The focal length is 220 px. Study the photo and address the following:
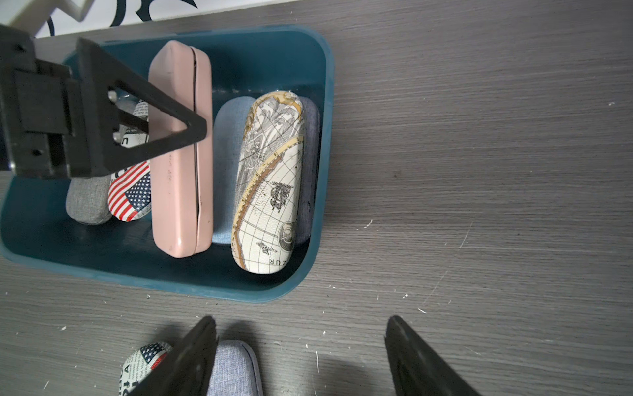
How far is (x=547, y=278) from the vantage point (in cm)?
19.7

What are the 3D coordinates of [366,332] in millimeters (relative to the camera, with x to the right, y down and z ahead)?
(60, 120, 215)

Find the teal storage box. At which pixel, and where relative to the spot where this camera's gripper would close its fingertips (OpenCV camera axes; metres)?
[239,288], offset (-0.053, 0.016, 0.084)

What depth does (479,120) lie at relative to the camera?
242 millimetres

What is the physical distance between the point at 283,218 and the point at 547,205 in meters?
0.251

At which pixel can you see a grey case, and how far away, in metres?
(87, 202), 0.262 metres

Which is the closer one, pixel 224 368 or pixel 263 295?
pixel 263 295

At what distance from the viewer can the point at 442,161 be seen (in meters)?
0.239

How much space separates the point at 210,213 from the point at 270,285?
80 mm

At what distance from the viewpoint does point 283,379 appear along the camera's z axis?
21.9 centimetres

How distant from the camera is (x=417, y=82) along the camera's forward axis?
267 mm

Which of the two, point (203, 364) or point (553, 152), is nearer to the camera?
point (203, 364)

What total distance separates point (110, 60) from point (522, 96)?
1.195 ft

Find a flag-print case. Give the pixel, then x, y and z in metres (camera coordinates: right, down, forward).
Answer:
[131, 195], at (-0.195, -0.004, 0.250)

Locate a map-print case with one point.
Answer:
(270, 181)

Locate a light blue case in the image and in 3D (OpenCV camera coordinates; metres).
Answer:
(226,171), at (-0.082, -0.028, 0.232)

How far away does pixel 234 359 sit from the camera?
0.676 ft

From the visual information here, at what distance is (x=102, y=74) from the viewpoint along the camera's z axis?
11.9 centimetres

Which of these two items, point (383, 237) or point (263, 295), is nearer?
point (263, 295)

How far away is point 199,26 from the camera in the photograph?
365 millimetres

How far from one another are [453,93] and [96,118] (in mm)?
323

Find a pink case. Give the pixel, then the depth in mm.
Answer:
[181,154], 176 mm

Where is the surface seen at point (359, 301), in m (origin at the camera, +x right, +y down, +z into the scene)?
(0.054, 0.095, 0.222)
